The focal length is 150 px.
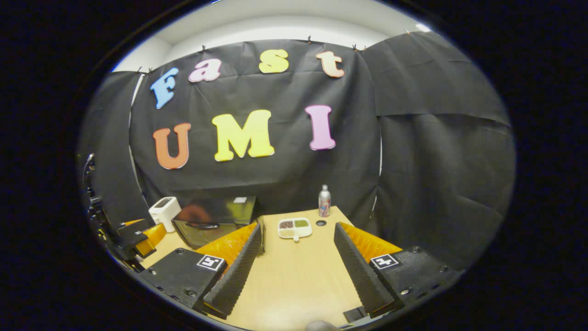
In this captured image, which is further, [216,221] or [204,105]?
[204,105]

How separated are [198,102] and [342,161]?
948mm

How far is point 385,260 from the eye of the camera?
6.2cm

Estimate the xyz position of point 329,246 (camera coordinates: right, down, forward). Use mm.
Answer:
(136, 351, 504)

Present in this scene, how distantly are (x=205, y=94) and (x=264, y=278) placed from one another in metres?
1.059

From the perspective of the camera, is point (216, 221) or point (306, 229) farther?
point (306, 229)

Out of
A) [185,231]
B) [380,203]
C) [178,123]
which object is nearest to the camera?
[185,231]

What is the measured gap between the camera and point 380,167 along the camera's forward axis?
858 mm

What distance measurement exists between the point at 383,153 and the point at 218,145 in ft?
3.258

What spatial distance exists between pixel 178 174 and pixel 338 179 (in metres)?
0.968

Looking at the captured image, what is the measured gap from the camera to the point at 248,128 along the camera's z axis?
730mm

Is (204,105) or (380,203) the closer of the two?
(204,105)

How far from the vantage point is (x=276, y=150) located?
0.768 meters

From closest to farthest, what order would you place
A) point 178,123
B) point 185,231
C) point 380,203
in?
point 185,231, point 178,123, point 380,203

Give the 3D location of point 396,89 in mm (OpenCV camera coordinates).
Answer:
(584, -519, 569)

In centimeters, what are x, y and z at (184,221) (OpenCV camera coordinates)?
(-40.8, 21.8, 39.1)

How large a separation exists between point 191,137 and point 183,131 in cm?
7.3

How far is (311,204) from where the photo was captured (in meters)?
0.854

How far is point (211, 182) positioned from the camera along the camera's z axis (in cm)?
70.9

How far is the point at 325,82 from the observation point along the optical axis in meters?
0.739

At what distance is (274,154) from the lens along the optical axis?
0.771 m

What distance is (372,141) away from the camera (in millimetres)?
814

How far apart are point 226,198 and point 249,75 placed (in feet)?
2.619
